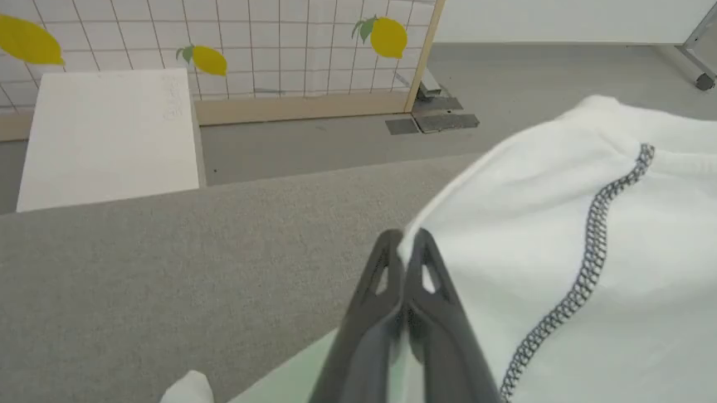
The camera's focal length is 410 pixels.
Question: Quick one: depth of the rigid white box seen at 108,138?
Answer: Approx. 631 millimeters

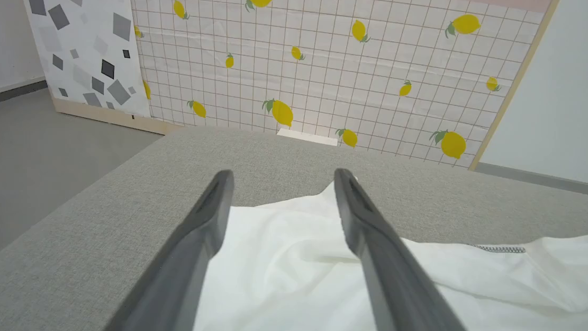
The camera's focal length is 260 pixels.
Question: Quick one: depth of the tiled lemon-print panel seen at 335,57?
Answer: Approx. 815 millimeters

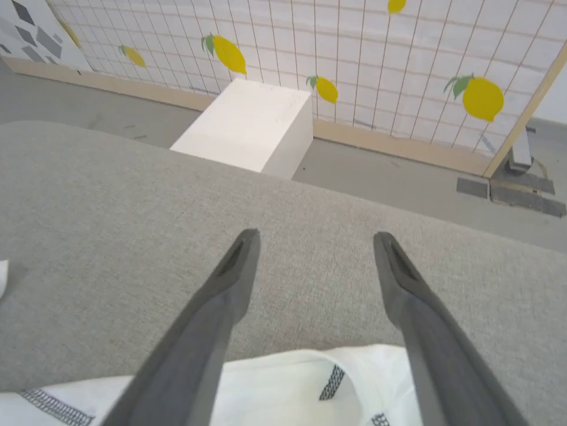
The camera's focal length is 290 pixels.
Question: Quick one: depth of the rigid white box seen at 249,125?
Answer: Approx. 669 millimeters

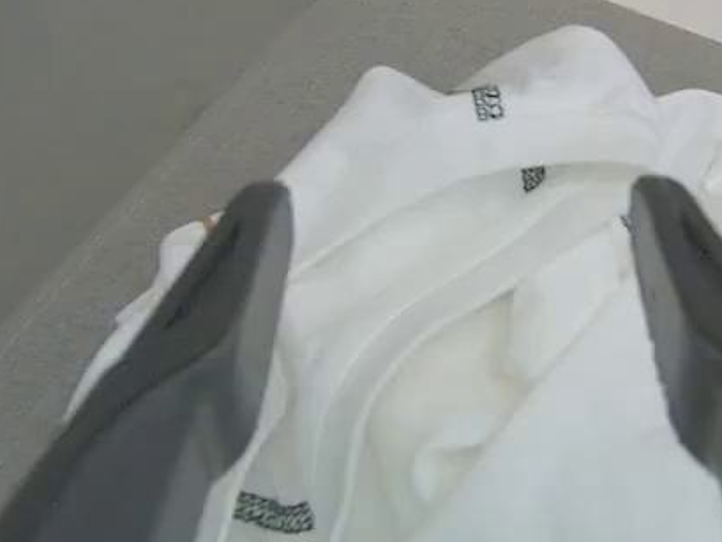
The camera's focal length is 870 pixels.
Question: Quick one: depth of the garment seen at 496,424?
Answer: Approx. 205 millimeters

